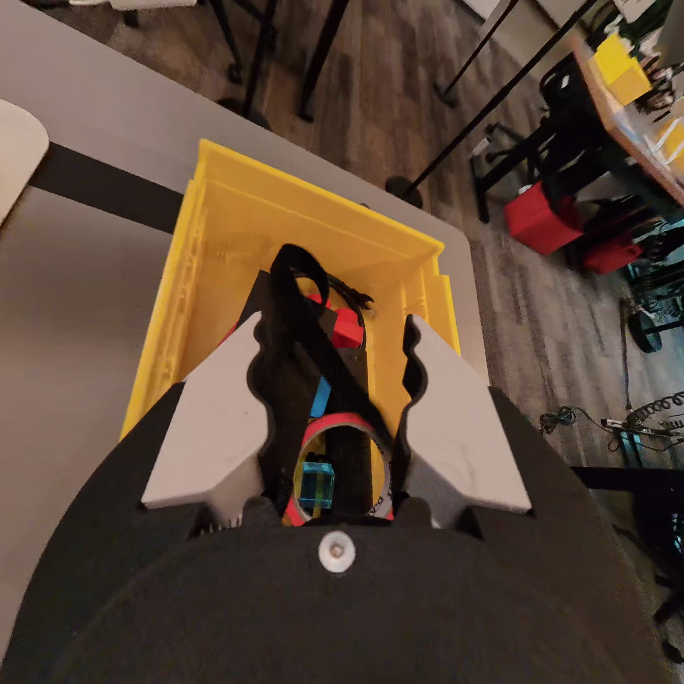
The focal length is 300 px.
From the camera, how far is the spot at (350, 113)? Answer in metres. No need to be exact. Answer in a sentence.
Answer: I'd say 1.69 metres.
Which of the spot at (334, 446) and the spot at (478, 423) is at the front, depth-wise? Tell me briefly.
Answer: The spot at (478, 423).
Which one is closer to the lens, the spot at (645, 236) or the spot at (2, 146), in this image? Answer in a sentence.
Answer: The closer one is the spot at (2, 146).
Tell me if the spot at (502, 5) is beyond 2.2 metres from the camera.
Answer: yes
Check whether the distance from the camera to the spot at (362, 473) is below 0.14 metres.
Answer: no
